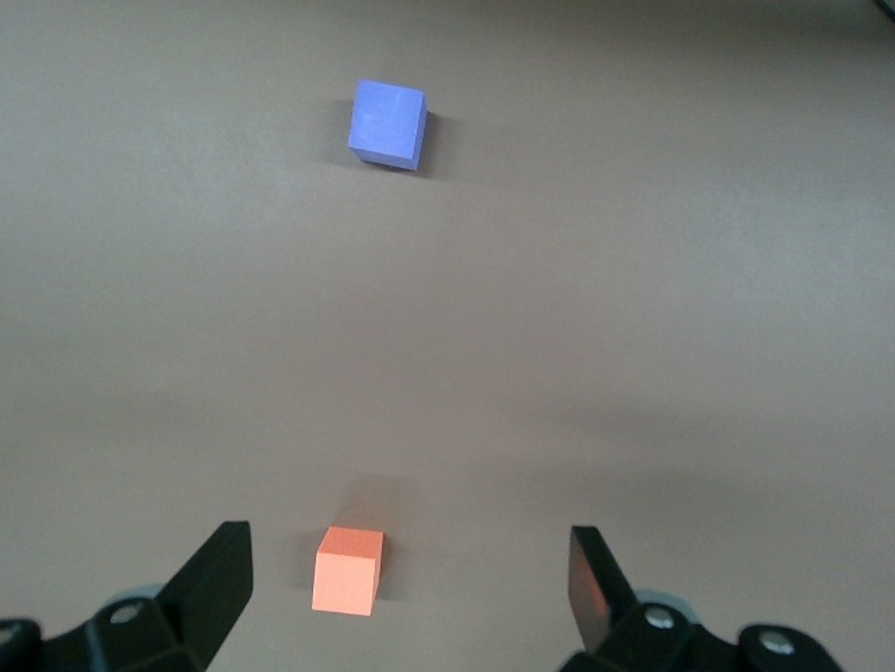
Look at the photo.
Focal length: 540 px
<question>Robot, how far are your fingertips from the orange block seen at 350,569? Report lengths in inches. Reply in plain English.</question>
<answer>Something like 17.0 inches.</answer>
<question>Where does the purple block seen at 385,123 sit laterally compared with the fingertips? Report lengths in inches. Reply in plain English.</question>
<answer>About 1.8 inches to the left.</answer>
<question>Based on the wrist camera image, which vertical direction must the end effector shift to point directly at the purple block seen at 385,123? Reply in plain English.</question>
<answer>Up, in the camera frame.</answer>
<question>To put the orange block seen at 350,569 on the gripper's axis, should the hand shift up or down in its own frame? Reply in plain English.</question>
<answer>Shift down.</answer>
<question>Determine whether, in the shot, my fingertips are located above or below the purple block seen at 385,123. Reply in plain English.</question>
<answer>In the shot, the fingertips are below the purple block seen at 385,123.</answer>
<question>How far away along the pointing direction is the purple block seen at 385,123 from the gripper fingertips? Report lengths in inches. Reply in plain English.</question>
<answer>13.8 inches more.</answer>
